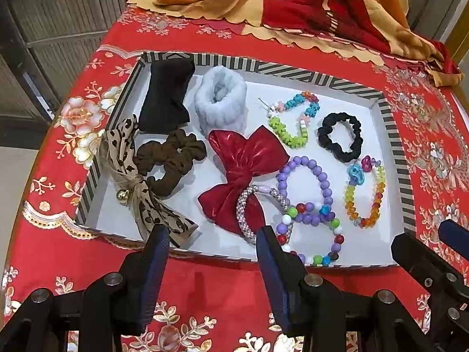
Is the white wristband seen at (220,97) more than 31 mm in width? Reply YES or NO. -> YES
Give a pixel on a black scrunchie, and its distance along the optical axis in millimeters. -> (339,136), 281 mm
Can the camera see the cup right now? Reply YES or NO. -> NO
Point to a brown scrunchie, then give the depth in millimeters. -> (170,162), 234 mm
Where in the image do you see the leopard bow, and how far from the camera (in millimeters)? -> (141,183), 228 mm
